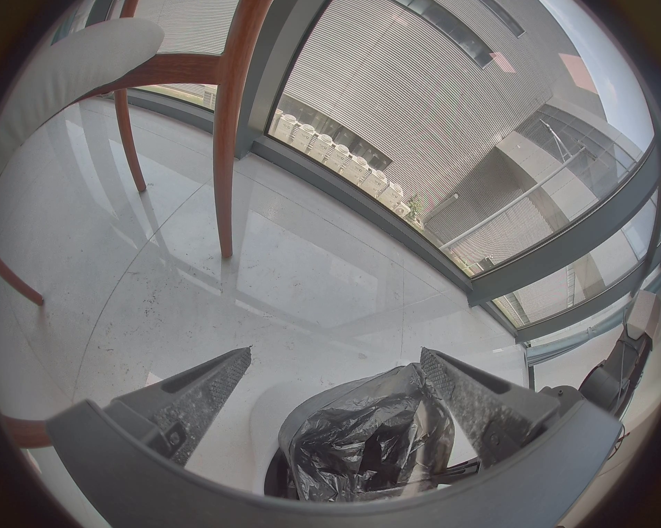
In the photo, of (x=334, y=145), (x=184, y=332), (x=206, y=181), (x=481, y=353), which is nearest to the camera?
(x=184, y=332)

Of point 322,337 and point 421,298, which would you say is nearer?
point 322,337

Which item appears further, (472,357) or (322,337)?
(472,357)

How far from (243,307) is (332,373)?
10.08 inches

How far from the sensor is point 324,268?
0.498 meters

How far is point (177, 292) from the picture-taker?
286 mm

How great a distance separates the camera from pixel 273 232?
462 mm

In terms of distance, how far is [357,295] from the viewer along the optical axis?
51.9 centimetres

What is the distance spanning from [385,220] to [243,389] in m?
0.679

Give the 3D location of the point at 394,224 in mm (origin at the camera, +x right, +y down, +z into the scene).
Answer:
(254, -156, 680)

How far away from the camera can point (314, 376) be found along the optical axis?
1.197 ft

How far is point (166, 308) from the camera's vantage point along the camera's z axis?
0.869ft

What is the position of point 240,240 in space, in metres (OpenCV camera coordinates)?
(-0.217, -0.058, 0.404)

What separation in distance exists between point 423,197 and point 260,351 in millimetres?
749

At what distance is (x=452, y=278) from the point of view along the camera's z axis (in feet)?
2.705

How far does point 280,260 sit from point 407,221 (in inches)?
22.15

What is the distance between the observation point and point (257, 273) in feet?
1.294

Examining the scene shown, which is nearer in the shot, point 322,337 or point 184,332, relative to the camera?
point 184,332

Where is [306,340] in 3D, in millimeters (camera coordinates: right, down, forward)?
(-55, 176, 392)

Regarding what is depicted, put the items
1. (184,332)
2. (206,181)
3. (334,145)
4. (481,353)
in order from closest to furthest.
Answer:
(184,332)
(206,181)
(334,145)
(481,353)

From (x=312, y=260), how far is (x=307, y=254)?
0.076ft

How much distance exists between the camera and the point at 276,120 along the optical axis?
499 millimetres

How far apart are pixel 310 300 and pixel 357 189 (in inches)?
18.31
